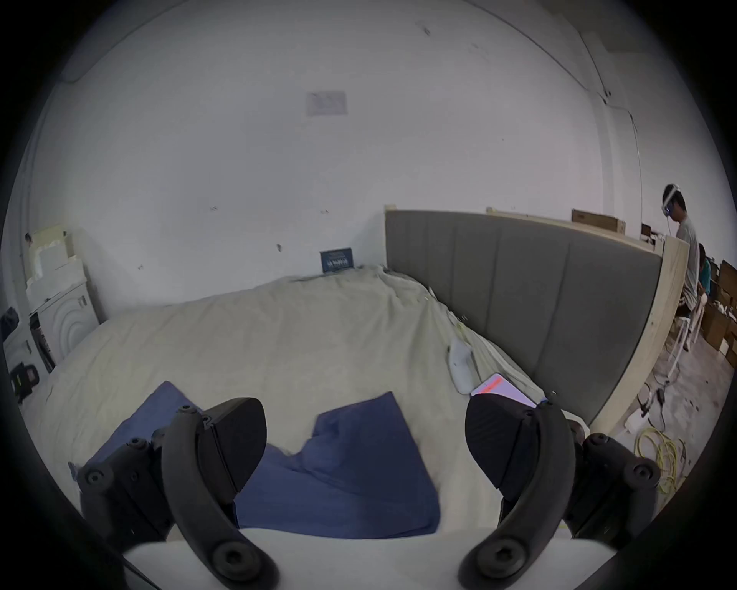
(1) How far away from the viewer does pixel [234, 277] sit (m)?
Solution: about 1.081 metres
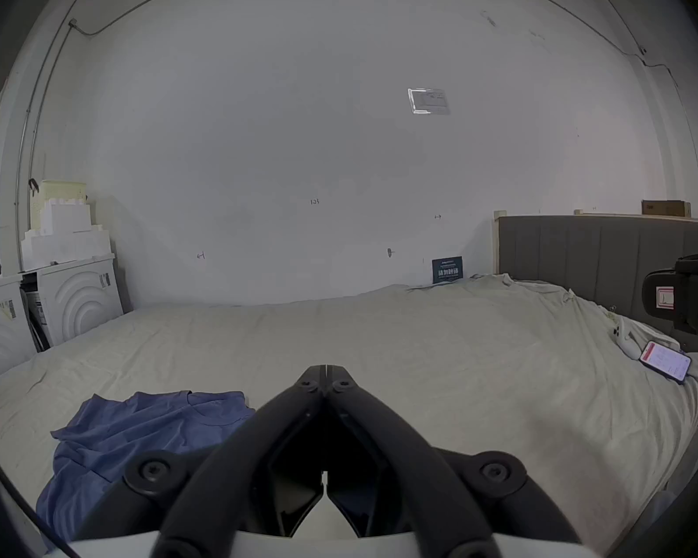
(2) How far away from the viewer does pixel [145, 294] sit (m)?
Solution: about 1.176 metres
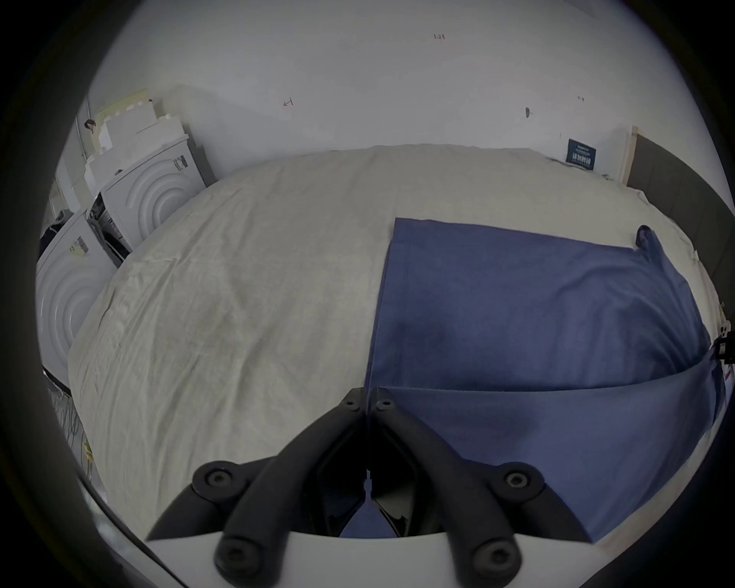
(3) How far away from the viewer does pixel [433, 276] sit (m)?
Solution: about 0.196 metres
